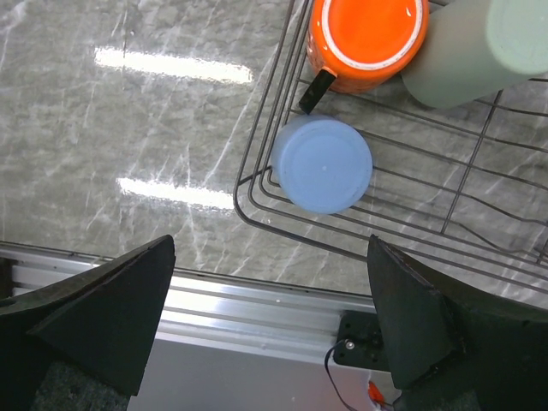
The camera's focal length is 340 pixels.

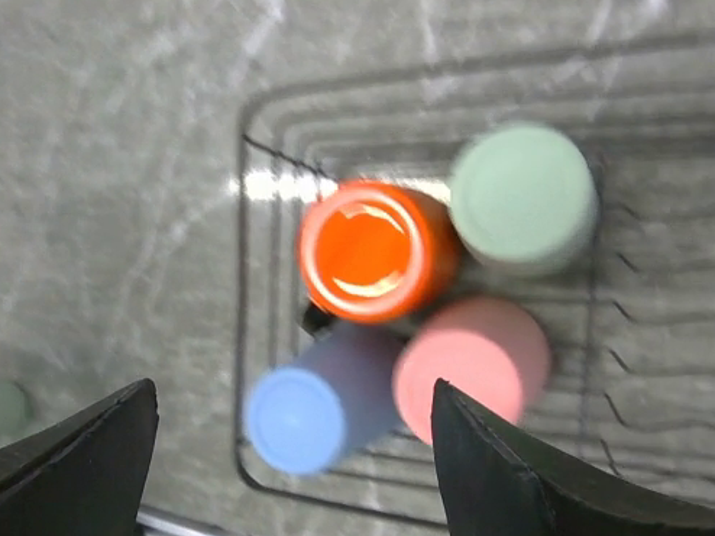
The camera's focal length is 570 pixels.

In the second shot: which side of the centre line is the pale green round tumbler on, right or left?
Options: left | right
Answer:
right
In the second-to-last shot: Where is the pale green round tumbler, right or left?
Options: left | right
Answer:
right
